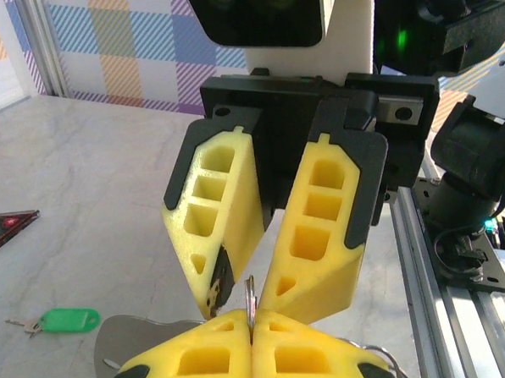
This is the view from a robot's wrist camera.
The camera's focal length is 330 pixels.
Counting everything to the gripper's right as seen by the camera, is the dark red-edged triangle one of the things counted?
No
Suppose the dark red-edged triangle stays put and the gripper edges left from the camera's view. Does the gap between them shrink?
Yes
